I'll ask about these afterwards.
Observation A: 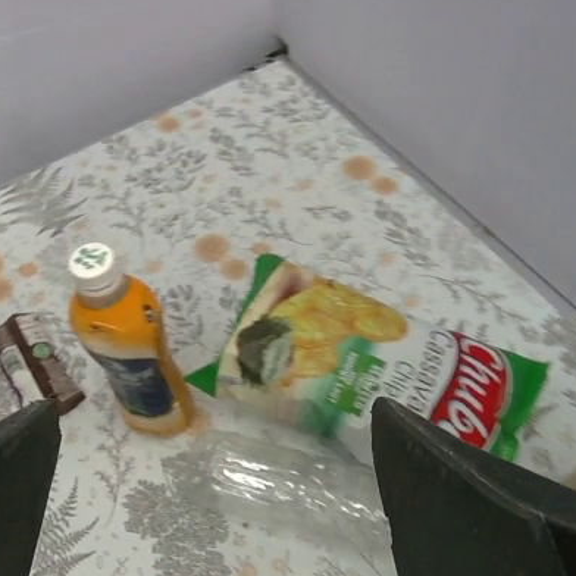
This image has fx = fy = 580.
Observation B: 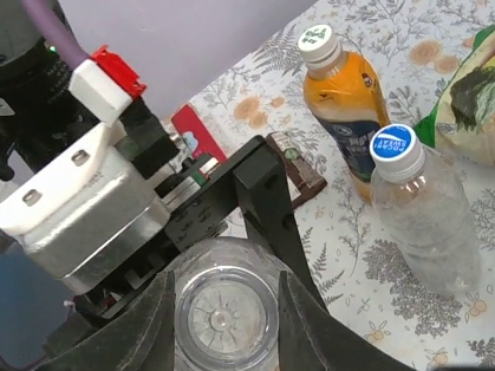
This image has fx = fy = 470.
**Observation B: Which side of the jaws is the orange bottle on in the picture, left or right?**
Right.

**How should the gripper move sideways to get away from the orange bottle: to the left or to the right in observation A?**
Right.

